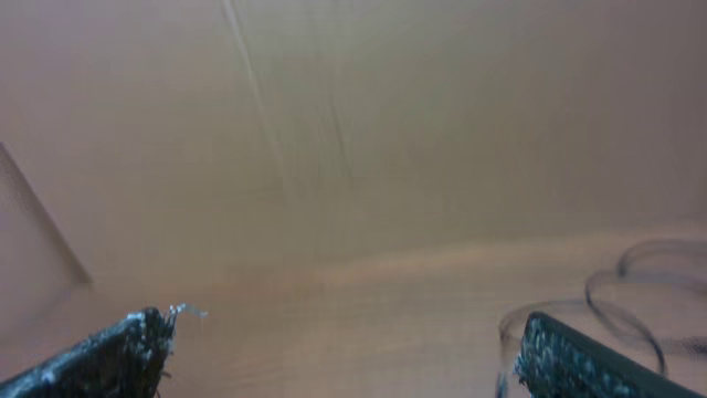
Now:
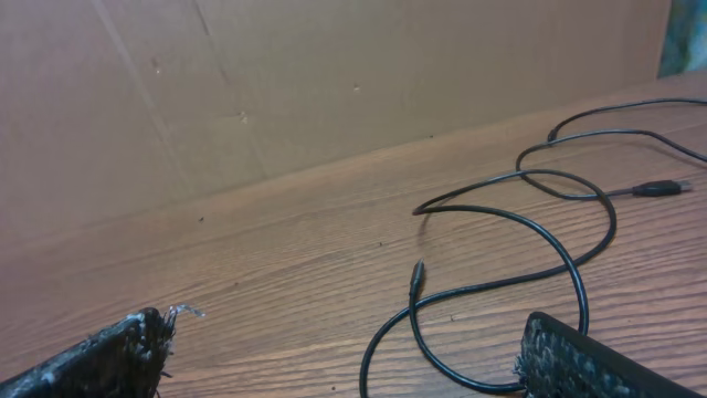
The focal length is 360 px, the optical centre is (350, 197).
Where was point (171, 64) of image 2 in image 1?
[312, 167]
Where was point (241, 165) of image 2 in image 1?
[351, 241]
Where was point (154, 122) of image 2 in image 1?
[291, 204]
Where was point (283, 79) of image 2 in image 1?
[395, 185]
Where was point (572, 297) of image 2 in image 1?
out of view
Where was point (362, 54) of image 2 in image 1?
[462, 174]
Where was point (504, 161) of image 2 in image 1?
[575, 283]
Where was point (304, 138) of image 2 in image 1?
[405, 228]
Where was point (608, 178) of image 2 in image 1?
[664, 324]
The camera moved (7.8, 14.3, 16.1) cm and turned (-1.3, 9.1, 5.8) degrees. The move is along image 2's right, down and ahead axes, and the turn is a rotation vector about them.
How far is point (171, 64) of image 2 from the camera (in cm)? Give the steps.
Same point in image 1: (312, 167)
Lens distortion: small
With the camera's turn undone = (312, 167) rotated by (1.3, -9.1, -5.8) degrees = (249, 165)
Shift in y = 165 - 64 = 101 px
Pixels from centre = 165 - 197 = -32 px
Depth = (focal length * move down - pixels from centre * move ahead) / shift = (360 * 14.3 - (-32) * 16.1) / 101 = (5148 - (-515.2)) / 101 = 5663.2 / 101 = 56.1 cm
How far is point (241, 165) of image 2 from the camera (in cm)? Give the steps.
Same point in image 1: (351, 241)
Lens distortion: small
With the camera's turn undone = (351, 241) rotated by (1.3, -9.1, -5.8) degrees = (298, 236)
Shift in y = 236 - 165 = 71 px
Pixels from centre = 236 - 197 = 39 px
Depth = (focal length * move down - pixels from centre * move ahead) / shift = (360 * 14.3 - 39 * 16.1) / 71 = (5148 - 627.9) / 71 = 4520.1 / 71 = 63.7 cm
